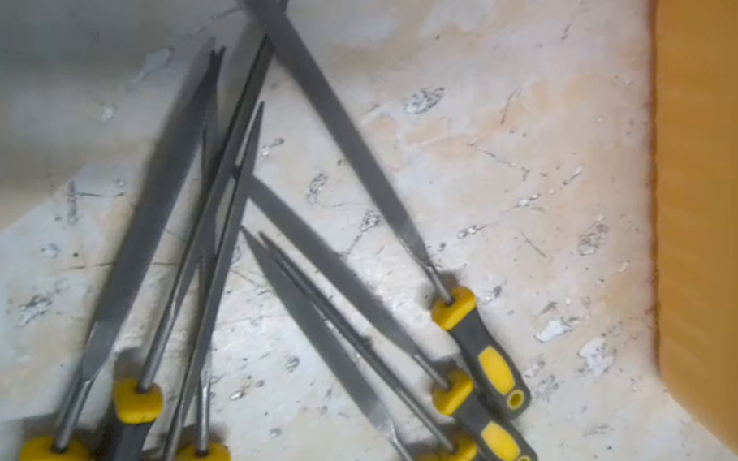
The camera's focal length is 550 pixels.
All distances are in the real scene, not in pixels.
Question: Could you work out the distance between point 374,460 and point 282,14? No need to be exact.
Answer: approximately 6 inches

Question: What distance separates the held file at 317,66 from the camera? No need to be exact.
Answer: held file not found

